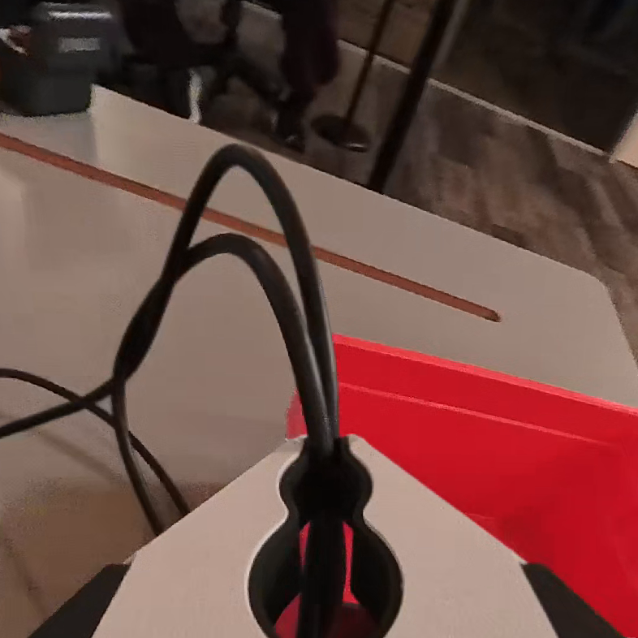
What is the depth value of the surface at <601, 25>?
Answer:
It's about 384 cm away.
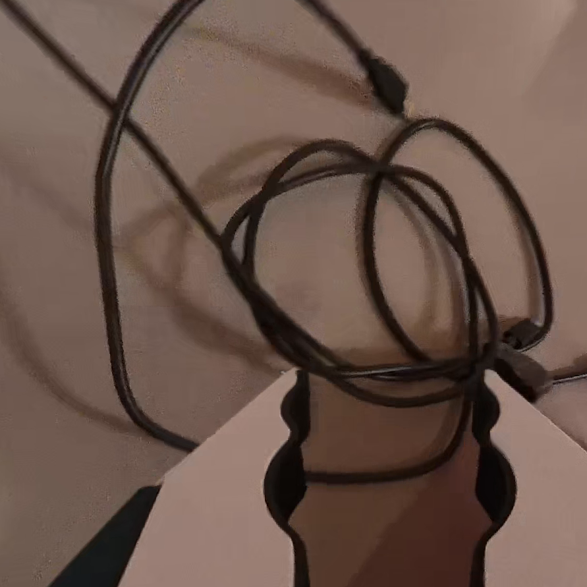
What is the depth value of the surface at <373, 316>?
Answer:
It's about 28 cm away.
